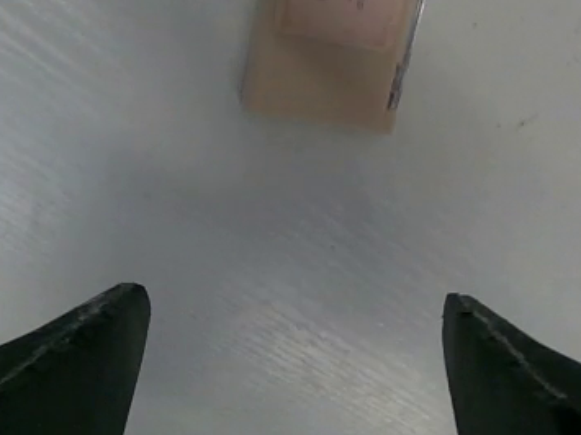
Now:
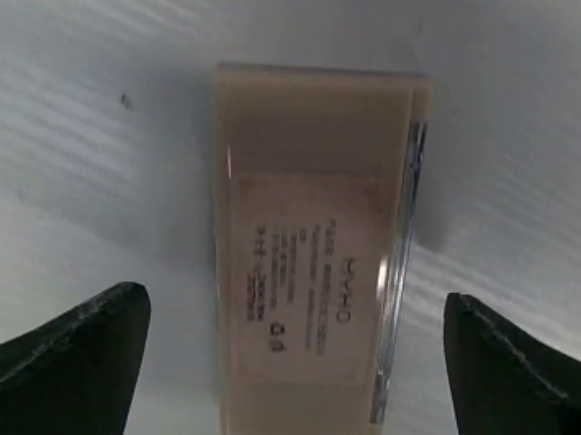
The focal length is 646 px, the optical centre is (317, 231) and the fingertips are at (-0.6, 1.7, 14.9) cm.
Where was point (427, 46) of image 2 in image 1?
out of view
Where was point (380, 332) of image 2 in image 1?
out of view
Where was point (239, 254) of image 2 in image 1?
out of view
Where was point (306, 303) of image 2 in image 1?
out of view
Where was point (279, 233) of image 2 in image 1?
out of view
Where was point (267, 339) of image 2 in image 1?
out of view
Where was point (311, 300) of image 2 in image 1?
out of view
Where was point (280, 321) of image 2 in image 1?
out of view
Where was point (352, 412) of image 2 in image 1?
[375, 85]
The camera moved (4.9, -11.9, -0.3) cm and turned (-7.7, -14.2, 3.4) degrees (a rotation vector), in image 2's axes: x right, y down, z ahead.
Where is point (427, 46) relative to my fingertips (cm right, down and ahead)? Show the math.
Same point in image 1: out of view, so can't triangulate
Depth by eye ≈ 13.5 cm
Right of the camera = (x − centre x) × depth ÷ focal length = (427 − 317) × 13.5 ÷ 646 = 2.3 cm
Down from the camera = (y − centre y) × depth ÷ focal length = (46 − 231) × 13.5 ÷ 646 = -3.9 cm
From the fingertips = (right, down, depth) − fingertips = (2.3, -3.9, 13.5) − (-0.6, 1.7, 14.9) = (2.9, -5.6, -1.4) cm
Between the fingers? no
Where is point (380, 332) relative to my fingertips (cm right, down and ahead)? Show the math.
Same point in image 1: out of view, so can't triangulate
Depth by eye ≈ 16.4 cm
Right of the camera = (x − centre x) × depth ÷ focal length = (380 − 317) × 16.4 ÷ 646 = 1.6 cm
Down from the camera = (y − centre y) × depth ÷ focal length = (332 − 231) × 16.4 ÷ 646 = 2.6 cm
From the fingertips = (right, down, depth) − fingertips = (1.6, 2.6, 16.4) − (-0.6, 1.7, 14.9) = (2.2, 0.9, 1.5) cm
Between the fingers? maybe
